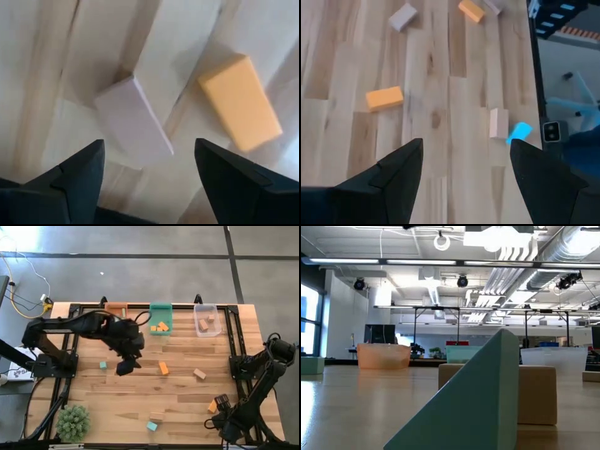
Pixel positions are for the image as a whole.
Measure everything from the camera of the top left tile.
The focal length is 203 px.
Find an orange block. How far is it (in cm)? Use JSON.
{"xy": [240, 102], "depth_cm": 13.2}
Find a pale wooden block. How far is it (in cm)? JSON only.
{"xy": [134, 122], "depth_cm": 14.9}
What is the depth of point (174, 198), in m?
0.182
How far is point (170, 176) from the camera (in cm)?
17.2
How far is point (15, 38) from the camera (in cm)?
13.0
